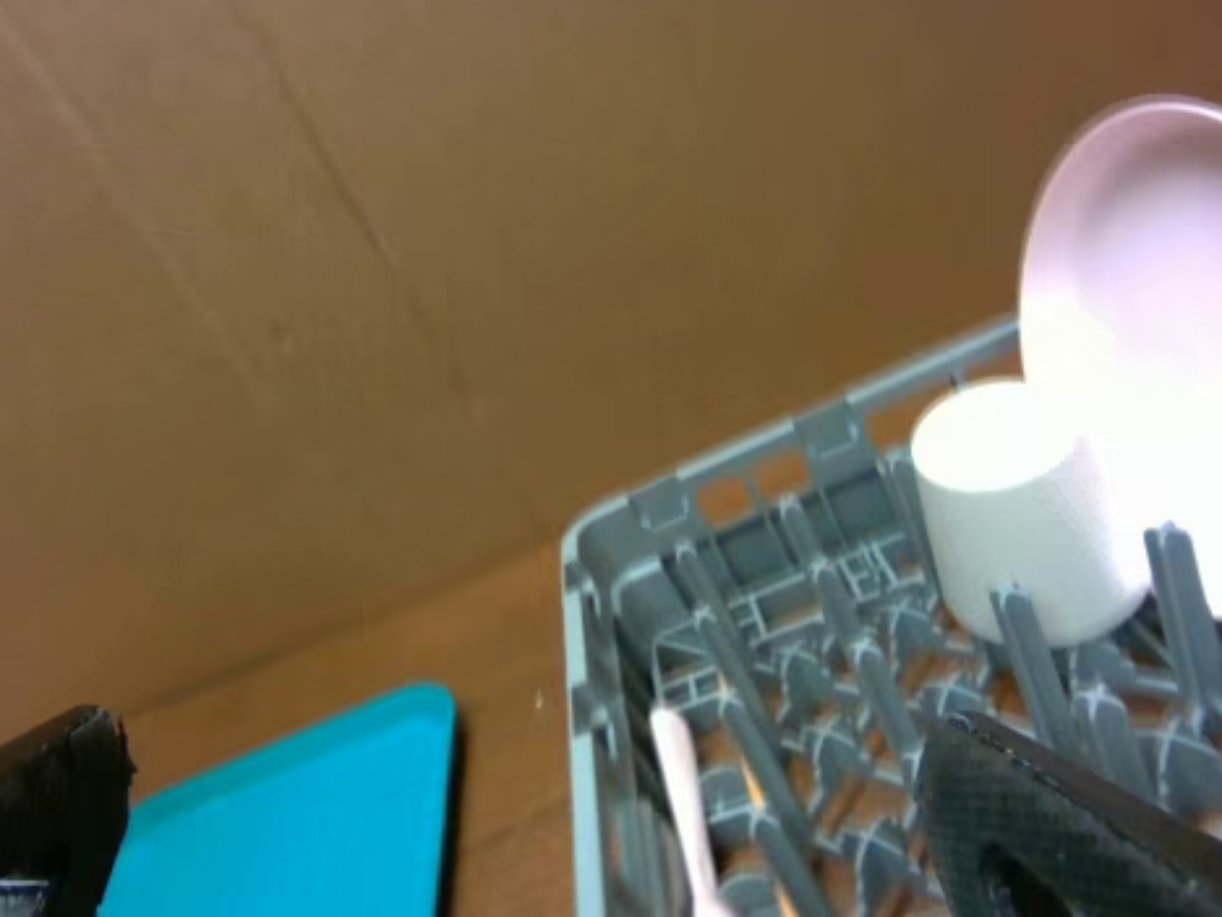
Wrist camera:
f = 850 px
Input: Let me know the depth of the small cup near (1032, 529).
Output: 302 mm
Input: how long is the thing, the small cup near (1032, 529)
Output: 103 mm
